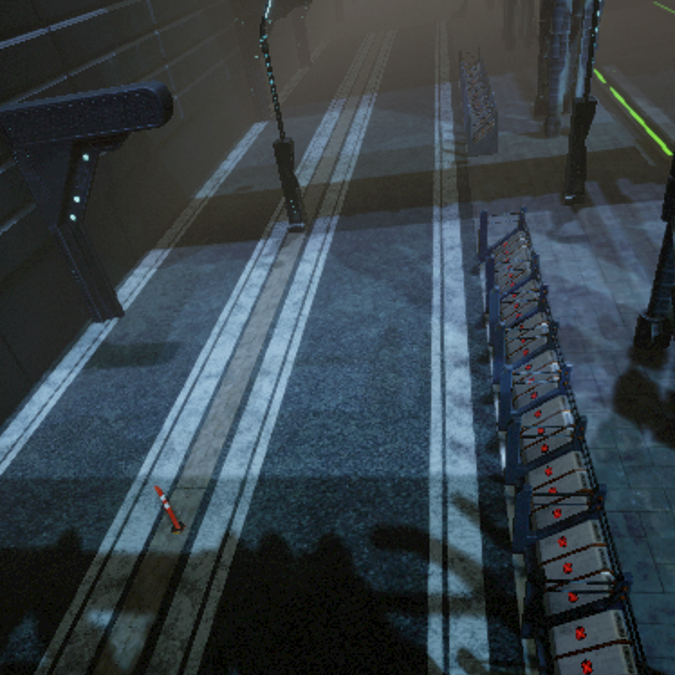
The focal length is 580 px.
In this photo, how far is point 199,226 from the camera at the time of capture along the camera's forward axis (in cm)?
1933

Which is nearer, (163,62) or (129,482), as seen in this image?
(129,482)

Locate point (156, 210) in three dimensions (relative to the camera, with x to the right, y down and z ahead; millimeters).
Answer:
(-5844, -3923, 19163)

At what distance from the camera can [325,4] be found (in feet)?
168

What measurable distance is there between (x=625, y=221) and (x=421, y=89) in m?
17.4

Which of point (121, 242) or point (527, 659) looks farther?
point (121, 242)

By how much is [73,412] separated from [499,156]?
15.6 meters

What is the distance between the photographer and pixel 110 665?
6.81 meters

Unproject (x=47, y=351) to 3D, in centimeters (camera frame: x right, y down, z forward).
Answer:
(-671, 39, 1329)

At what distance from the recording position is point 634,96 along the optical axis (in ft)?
80.4

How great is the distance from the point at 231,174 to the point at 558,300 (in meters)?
15.1

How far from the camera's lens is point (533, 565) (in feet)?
23.1

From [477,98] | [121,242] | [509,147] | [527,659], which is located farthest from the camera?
[477,98]

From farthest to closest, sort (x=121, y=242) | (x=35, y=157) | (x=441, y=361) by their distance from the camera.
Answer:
(x=121, y=242) > (x=35, y=157) > (x=441, y=361)

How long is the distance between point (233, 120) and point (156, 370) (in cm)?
1789

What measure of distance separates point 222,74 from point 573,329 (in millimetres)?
19930

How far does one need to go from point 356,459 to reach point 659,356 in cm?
573

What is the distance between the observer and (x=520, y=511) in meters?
6.92

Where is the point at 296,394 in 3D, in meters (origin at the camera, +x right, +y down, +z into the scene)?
(-0.79, 1.15, 11.05)

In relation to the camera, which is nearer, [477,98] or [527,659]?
[527,659]

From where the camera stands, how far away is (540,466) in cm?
806

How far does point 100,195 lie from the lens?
16104 millimetres

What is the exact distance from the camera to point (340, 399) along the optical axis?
1071cm
